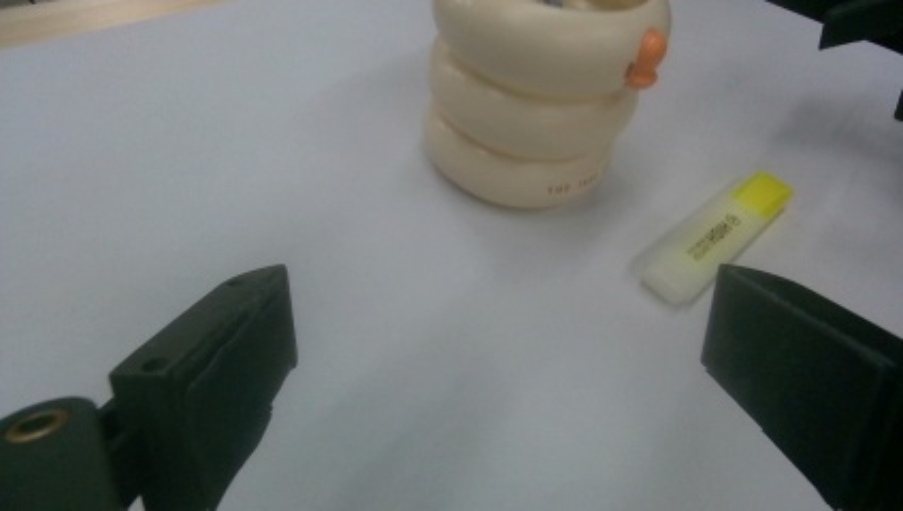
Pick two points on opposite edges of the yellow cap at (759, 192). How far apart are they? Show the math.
Real size ≈ 2.4 cm
Opposite edges: (743, 181), (782, 207)
Size in pixels = √((782 − 743)² + (207 − 181)²) = 47 px
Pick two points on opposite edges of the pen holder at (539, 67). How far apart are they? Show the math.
Real size ≈ 9.1 cm
Opposite edges: (433, 104), (635, 104)
Size in pixels = 635 − 433 = 202 px
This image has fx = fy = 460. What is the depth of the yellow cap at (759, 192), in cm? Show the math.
Depth = focal length × real size / size in pixels = 460 × 2.4 / 47 = 23.5 cm
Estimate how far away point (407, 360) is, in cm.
18.2
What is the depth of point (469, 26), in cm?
17.4
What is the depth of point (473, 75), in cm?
19.3
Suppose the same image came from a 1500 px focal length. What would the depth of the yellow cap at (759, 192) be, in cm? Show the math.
Depth = focal length × real size / size in pixels = 1500 × 2.4 / 47 = 76.6 cm
